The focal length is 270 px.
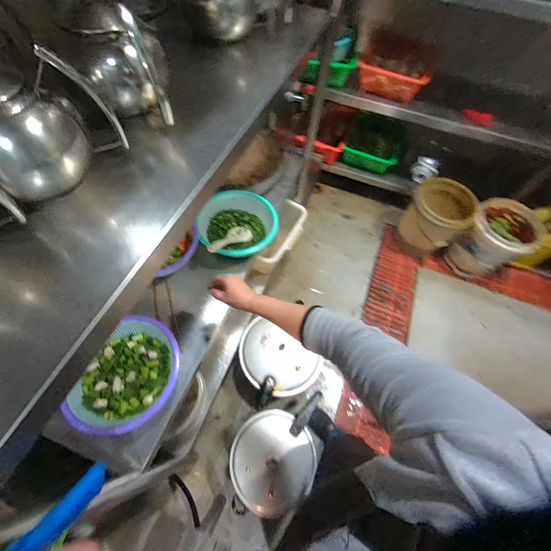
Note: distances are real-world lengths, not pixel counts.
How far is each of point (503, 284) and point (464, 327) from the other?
0.353 metres

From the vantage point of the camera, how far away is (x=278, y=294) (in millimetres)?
1529

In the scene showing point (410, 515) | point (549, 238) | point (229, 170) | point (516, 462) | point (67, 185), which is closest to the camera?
point (516, 462)

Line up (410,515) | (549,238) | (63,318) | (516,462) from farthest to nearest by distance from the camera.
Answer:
(549,238) → (63,318) → (410,515) → (516,462)

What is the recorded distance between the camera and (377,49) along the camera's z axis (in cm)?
166.0

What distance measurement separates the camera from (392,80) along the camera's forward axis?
1.316 metres

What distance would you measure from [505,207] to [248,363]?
5.055 feet

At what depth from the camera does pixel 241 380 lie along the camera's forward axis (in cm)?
123.4

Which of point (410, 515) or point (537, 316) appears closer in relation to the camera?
point (410, 515)

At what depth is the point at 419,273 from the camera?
159.9cm

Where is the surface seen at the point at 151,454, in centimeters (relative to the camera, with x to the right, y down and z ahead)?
(-27.3, 39.7, 60.1)

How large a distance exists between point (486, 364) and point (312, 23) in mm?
1795

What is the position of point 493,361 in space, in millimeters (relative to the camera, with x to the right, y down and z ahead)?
(1124, 442, 1400)

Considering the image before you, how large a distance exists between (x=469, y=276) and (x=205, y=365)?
1516 mm

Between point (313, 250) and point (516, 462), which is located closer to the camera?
point (516, 462)

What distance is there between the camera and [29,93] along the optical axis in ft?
0.983

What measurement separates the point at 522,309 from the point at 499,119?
995 mm

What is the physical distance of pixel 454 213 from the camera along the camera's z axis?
160.6 centimetres

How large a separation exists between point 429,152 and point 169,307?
1.606 metres

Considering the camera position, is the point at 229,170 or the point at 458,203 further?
the point at 458,203

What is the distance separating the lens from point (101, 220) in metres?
0.456

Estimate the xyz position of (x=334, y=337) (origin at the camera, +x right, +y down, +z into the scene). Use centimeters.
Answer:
(8.9, 9.4, 40.8)

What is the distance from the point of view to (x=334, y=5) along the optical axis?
72.8cm
